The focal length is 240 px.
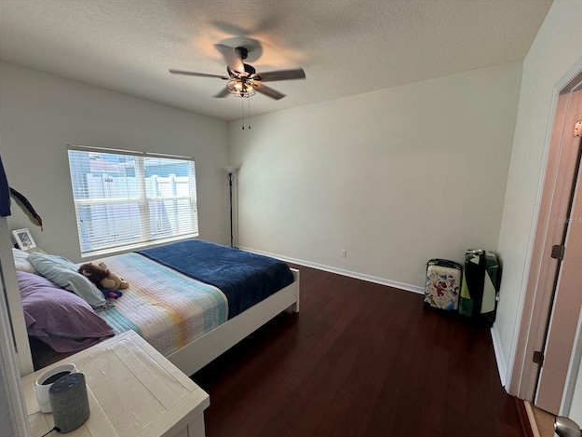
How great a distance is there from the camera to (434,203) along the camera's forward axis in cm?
292

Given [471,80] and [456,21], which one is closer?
[456,21]

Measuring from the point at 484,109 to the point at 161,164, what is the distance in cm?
441

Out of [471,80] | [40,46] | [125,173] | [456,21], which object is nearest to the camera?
[456,21]

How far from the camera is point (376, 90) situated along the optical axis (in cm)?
315

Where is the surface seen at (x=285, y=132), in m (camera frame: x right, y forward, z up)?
(-0.09, 4.10, 1.45)

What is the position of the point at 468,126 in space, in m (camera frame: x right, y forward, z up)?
(1.95, 2.65, 1.01)

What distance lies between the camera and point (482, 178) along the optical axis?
2620 mm

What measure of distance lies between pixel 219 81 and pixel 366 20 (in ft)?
6.02

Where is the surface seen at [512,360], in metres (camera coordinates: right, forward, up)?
(1.49, 1.62, -0.95)

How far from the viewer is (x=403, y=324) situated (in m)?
2.44

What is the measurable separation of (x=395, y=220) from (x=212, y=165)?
3428 mm

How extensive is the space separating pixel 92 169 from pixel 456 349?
4.61 m

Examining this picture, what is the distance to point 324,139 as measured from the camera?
368cm

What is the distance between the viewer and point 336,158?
11.8 feet

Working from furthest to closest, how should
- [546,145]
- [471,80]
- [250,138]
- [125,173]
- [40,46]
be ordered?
[250,138]
[125,173]
[471,80]
[40,46]
[546,145]

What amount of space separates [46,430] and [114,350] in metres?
0.39

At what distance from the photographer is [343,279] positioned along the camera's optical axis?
356 cm

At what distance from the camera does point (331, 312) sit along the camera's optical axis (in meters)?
2.66

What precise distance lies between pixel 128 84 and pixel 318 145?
262cm

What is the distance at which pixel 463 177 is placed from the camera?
273 cm

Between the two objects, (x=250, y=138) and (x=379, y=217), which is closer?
(x=379, y=217)

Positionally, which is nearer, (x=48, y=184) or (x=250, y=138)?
(x=48, y=184)
